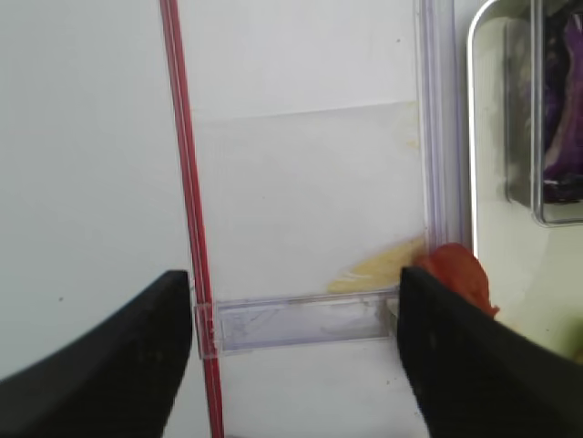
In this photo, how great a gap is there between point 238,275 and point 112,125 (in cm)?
13.3

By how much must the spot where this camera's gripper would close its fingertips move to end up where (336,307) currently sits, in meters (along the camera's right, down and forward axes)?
(0.031, 0.049, 0.197)

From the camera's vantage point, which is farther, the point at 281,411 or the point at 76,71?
the point at 281,411

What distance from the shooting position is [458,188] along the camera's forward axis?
11.98 inches

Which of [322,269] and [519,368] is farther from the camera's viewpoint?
[322,269]

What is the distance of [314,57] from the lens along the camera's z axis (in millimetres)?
294

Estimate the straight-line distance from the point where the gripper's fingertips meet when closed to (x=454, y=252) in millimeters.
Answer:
178

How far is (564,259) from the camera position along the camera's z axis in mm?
310

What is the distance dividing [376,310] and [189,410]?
15.6 cm

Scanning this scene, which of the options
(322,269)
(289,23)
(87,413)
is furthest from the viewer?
(322,269)

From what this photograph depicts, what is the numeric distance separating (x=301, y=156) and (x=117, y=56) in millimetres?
137

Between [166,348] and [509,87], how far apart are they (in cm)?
27.5

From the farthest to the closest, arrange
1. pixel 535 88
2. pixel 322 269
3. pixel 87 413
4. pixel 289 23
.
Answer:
pixel 322 269, pixel 289 23, pixel 535 88, pixel 87 413

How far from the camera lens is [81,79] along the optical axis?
11.67 inches

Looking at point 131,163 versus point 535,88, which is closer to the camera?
point 535,88

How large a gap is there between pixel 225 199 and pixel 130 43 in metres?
0.118

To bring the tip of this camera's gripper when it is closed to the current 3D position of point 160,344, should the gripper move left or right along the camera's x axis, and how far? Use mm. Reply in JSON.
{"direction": "left", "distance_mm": 29}

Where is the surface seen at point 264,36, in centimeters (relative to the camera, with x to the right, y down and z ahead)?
(-1.8, -10.5, 29.2)

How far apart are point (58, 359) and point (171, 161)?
0.238 meters

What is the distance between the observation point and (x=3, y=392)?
64mm

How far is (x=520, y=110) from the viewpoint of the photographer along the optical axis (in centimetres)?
28.0

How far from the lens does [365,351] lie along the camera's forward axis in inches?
12.71

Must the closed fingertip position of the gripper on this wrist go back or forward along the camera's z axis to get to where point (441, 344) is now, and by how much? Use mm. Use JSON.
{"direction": "back", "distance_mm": 30}

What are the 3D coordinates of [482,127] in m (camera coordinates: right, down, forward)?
(0.126, -0.047, 0.299)

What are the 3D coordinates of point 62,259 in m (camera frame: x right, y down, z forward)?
(-0.161, 0.043, 0.314)

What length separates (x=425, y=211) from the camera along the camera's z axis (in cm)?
30.8

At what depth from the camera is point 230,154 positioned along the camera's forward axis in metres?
0.303
